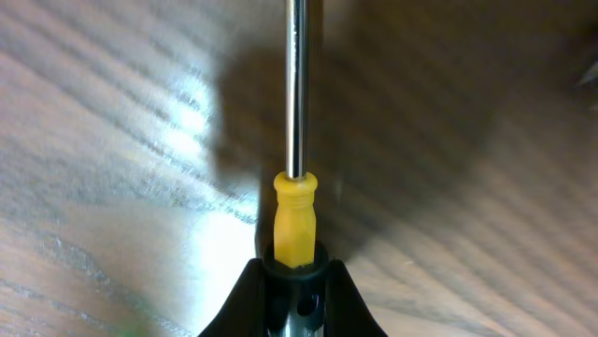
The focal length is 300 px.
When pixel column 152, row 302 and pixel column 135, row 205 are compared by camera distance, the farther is pixel column 152, row 302.
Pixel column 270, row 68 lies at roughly 7 cm from the camera.
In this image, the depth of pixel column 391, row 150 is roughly 8 cm.
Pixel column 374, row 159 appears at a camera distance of 8 cm.
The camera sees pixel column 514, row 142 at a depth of 8 cm.
